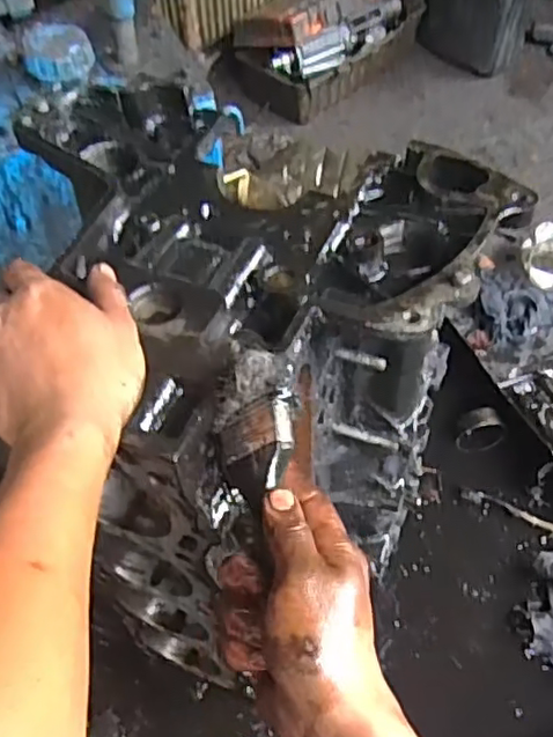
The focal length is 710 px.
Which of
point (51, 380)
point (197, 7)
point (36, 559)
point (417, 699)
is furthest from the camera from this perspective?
point (197, 7)

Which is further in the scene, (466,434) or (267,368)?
(466,434)

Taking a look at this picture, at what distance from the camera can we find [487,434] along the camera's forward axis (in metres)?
0.960

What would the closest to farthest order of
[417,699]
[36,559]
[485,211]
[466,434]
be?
[36,559], [485,211], [417,699], [466,434]

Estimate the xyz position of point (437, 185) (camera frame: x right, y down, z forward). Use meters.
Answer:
(0.117, -0.127, 0.531)

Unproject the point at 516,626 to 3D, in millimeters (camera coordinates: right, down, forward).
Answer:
(278, 299, 776)

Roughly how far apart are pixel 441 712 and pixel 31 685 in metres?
0.639

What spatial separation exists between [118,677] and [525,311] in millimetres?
783

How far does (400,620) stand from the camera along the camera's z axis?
78.8 cm

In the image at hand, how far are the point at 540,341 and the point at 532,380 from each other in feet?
0.395

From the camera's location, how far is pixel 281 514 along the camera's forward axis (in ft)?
1.194

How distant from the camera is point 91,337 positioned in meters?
0.396

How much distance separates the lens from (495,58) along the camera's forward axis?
1.557 meters

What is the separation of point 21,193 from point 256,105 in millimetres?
694

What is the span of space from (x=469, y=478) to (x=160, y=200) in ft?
1.973

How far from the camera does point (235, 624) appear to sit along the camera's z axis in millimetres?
349

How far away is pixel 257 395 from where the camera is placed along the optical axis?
397 millimetres

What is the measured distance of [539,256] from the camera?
47.09 inches

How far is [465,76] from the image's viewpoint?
160.4 centimetres

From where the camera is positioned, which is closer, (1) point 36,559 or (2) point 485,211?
(1) point 36,559

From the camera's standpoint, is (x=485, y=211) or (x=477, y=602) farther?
(x=477, y=602)

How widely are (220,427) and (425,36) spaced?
4.815ft

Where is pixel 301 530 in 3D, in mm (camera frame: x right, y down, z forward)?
(13, 83, 353)
